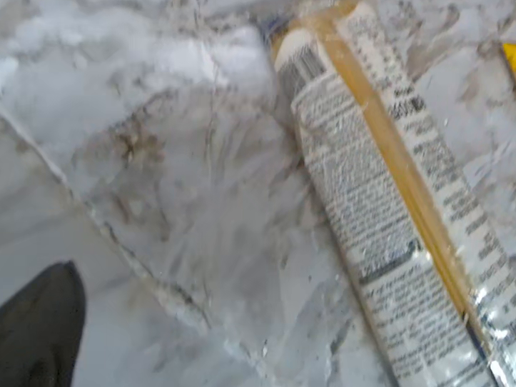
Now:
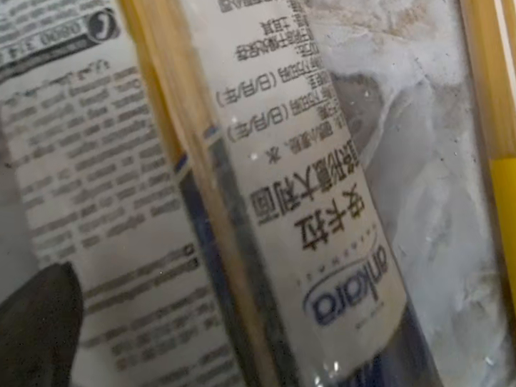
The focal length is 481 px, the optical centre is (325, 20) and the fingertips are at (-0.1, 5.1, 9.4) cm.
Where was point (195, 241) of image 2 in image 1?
[480, 358]
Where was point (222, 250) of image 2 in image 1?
[492, 361]
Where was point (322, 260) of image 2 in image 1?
out of view
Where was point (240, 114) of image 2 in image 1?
[487, 288]
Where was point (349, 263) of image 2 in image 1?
out of view
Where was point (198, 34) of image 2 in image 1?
[459, 247]
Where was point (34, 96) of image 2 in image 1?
[391, 287]
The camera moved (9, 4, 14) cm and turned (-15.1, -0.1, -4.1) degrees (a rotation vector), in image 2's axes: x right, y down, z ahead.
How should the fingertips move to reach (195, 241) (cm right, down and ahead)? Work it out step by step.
In image 1: (480, 358)
Lens distortion: small
Corrected for the turn = (480, 358) rotated by (15.1, 0.1, 4.1) degrees = (443, 204)
Disparity in x = 443 − 195 = 248 px
Pixels from centre = 443 − 325 = 118 px
Depth = (focal length × move right − pixels from centre × move ahead) / disparity = (481 × 9 − 118 × 14) / 248 = (4329 − 1652) / 248 = 2677 / 248 = 10.8 cm
Right of the camera ≈ -2.9 cm
Down from the camera ≈ 4.6 cm
From the fingertips = (right, down, depth) − fingertips = (-2.9, 4.6, 10.8) − (-0.1, 5.1, 9.4) = (-2.8, -0.5, 1.4) cm
Would the fingertips close on that exact spot? maybe
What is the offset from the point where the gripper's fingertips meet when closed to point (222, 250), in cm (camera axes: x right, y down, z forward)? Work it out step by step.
In image 1: (492, 361)
Lens distortion: small
Corrected for the turn = (492, 361) rotated by (15.1, 0.1, 4.1) degrees = (453, 207)
Disparity in x = 453 − 222 = 231 px
Pixels from centre = 453 − 325 = 128 px
Depth = (focal length × move right − pixels from centre × move ahead) / disparity = (481 × 9 − 128 × 14) / 231 = (4329 − 1792) / 231 = 2537 / 231 = 11.0 cm
Right of the camera ≈ -2.4 cm
Down from the camera ≈ 4.9 cm
From the fingertips = (right, down, depth) − fingertips = (-2.4, 4.9, 11.0) − (-0.1, 5.1, 9.4) = (-2.3, -0.2, 1.6) cm
Would the fingertips close on that exact spot? no
